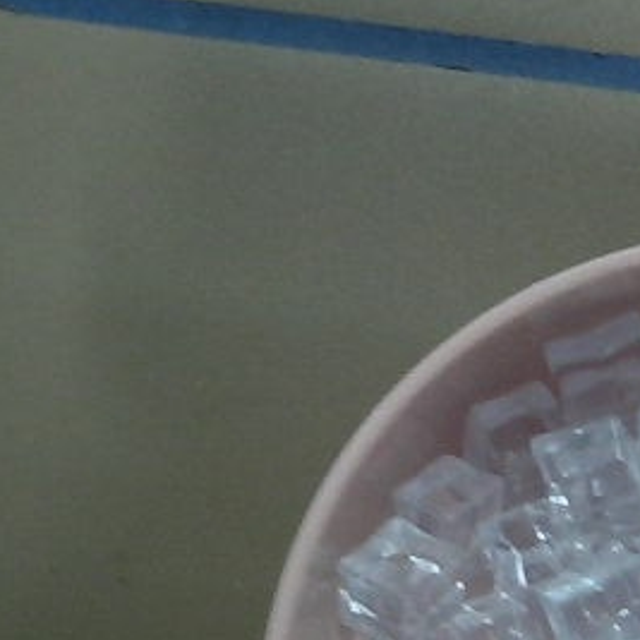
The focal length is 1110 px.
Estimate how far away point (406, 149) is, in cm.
31.9
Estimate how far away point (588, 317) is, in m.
0.249
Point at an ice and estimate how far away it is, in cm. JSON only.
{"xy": [451, 492], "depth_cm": 27.7}
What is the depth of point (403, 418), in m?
0.230
